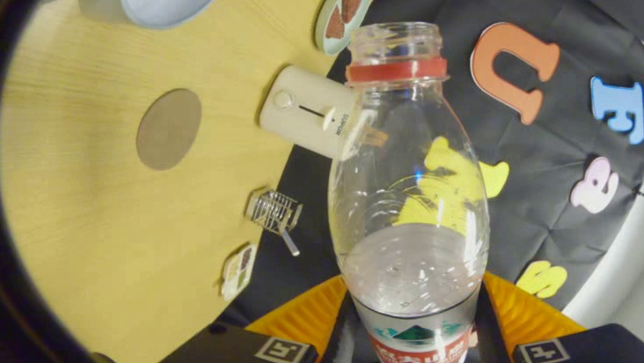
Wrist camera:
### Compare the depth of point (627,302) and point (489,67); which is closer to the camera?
point (489,67)

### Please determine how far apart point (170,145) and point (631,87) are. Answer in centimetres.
147.8 cm

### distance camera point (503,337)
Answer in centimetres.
7.1 cm

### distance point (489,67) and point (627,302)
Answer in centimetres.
190.7 cm

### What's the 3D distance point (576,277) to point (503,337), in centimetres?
136.3 cm

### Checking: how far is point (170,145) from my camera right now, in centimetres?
31.1 cm

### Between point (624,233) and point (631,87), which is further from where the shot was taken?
point (624,233)

